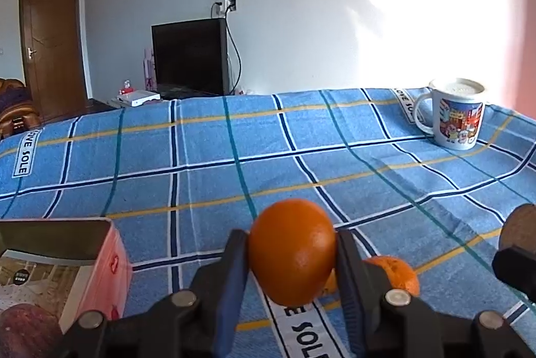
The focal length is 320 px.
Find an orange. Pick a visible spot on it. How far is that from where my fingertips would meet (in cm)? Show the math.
Where the fingertips would meet: pixel (290, 241), depth: about 13.1 cm
Orange: pixel (292, 252), depth: about 10.4 cm
Ahead = object depth - fingertip depth = 10.4 - 13.1 = -2.7 cm
Right of the fingertips: about 0.1 cm
Down from the fingertips: about -0.3 cm
Straight-line distance = sqrt(ahead^2 + right^2 + down^2) = sqrt((-2.7)^2 + 0.1^2 + (-0.3)^2) = 2.7 cm
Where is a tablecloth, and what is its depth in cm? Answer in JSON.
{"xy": [247, 161], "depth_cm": 39.3}
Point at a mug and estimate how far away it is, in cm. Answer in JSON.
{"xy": [456, 112], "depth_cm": 41.7}
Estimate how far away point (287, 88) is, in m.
1.578
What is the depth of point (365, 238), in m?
0.262
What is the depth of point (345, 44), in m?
1.295
